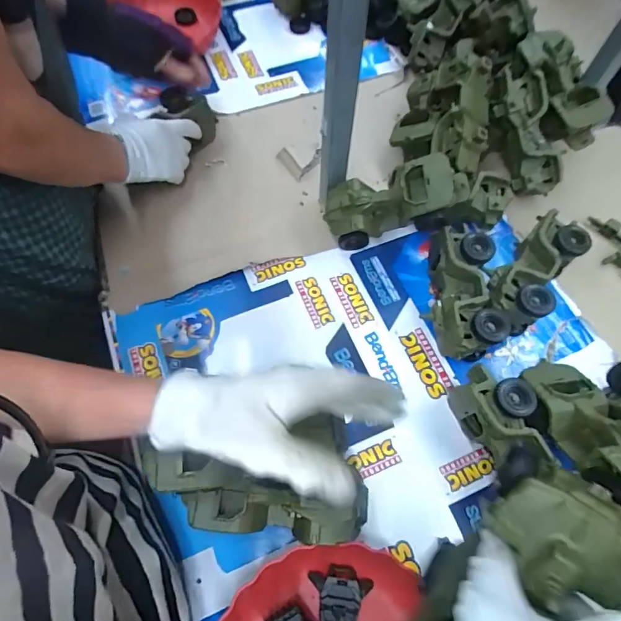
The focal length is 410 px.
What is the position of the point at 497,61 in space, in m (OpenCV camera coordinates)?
(0.335, -0.444, 0.737)

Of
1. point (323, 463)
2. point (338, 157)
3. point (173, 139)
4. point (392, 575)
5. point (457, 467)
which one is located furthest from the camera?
point (173, 139)

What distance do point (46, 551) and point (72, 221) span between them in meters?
0.417

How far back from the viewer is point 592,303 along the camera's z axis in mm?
604

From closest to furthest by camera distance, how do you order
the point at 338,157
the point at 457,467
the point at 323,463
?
1. the point at 323,463
2. the point at 457,467
3. the point at 338,157

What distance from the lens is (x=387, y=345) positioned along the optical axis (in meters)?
0.561

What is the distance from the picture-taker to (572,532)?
24.3cm

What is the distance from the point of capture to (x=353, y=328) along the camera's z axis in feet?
1.882

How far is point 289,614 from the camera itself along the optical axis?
407 mm

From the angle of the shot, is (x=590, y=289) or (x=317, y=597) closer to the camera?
(x=317, y=597)

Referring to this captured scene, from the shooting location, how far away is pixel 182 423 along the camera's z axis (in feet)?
0.940

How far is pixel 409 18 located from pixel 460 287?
573mm

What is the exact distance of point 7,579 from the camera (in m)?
0.196

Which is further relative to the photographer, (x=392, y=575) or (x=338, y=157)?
(x=338, y=157)

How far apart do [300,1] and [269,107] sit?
0.268 m

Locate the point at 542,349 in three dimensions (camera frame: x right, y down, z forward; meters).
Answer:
(0.317, 0.054, 0.564)

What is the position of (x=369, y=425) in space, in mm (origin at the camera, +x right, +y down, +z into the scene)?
(74, 143, 515)

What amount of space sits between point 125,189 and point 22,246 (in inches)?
8.30

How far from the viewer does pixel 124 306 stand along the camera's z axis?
573mm

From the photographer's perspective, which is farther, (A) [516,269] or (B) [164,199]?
(B) [164,199]

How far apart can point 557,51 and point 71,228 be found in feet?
2.400

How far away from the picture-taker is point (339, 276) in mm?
605

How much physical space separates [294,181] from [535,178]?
371mm
